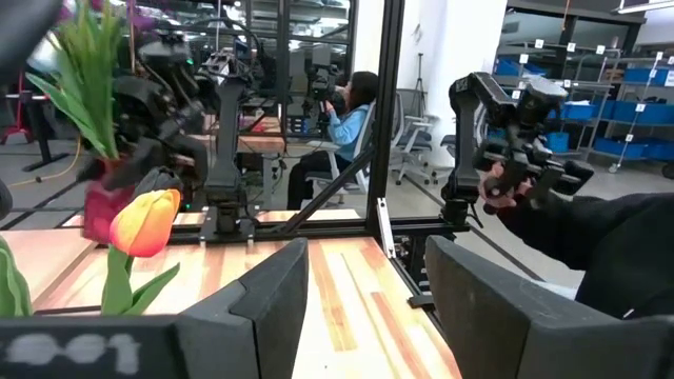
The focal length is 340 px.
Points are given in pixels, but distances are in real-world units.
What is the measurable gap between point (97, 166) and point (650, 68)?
6302 mm

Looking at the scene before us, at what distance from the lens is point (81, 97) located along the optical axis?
1.296 ft

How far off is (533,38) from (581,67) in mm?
815

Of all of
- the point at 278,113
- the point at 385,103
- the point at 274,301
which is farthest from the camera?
the point at 278,113

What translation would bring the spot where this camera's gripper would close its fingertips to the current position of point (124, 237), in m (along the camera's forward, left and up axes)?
(0.094, 0.139, -0.008)

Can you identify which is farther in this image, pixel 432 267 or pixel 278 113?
pixel 278 113

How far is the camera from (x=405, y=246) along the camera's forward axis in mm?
925

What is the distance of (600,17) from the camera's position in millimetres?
4748

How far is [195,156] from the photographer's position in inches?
17.64

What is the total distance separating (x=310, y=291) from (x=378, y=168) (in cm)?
33.7

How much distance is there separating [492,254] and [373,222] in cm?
212.9

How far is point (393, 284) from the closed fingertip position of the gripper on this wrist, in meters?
0.61

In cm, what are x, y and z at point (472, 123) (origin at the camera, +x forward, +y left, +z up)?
(83.8, -32.8, 17.1)

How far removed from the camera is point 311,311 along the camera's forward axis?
59.6cm

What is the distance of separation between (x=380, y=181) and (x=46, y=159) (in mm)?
4473

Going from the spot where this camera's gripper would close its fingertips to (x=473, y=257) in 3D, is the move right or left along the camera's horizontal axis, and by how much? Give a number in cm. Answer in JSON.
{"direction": "right", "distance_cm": 2.4}

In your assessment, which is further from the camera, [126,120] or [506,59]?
[506,59]

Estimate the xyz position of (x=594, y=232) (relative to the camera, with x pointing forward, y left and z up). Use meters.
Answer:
(0.562, -0.425, -0.065)

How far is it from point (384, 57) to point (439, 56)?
3.88 meters

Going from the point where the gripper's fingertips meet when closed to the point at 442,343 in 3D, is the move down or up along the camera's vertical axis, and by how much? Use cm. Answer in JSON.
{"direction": "down", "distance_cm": 22.2}

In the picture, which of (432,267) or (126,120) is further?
(126,120)

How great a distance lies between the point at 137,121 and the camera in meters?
0.44

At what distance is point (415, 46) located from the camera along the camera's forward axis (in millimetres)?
4340

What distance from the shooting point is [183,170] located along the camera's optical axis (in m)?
0.46

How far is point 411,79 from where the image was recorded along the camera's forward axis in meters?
4.42

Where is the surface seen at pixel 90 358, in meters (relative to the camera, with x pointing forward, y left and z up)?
(0.035, 0.026, -0.017)

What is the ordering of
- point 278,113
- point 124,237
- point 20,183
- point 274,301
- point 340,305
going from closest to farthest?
point 274,301
point 124,237
point 340,305
point 278,113
point 20,183
